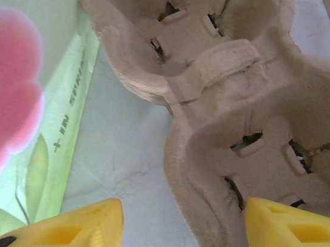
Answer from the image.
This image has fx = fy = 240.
Lining my fingers up with the brown pulp cup carrier at (233, 97) takes a sideways move of 2.4 cm right.
The forward offset of the brown pulp cup carrier at (233, 97) from the gripper's fingertips along the gripper's pointing direction is 3.9 cm.
